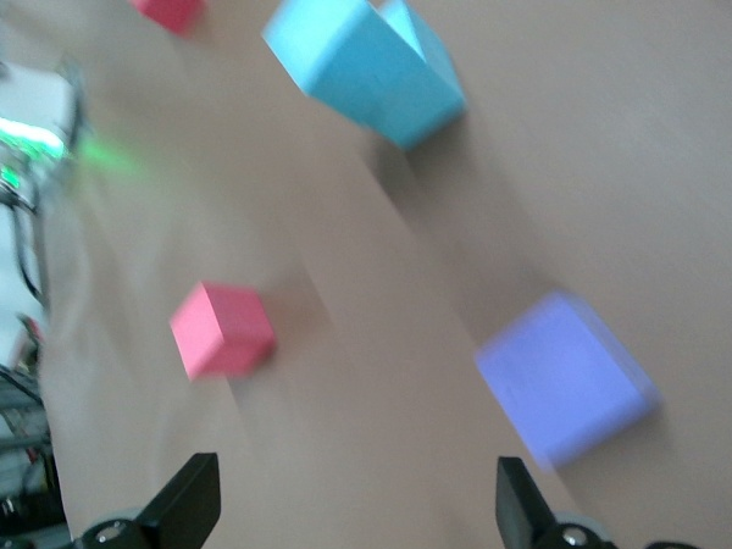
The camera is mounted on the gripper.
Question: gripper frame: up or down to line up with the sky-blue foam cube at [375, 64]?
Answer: In gripper coordinates, the vertical direction toward the sky-blue foam cube at [375, 64] is up.

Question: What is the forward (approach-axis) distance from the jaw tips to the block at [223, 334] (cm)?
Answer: Around 22.7 centimeters forward.

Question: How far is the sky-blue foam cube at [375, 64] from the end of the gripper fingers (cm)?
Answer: Around 24.7 centimeters to the sky-blue foam cube at [375, 64].

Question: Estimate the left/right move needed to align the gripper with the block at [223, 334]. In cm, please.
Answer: About 12.7 centimeters to the left.

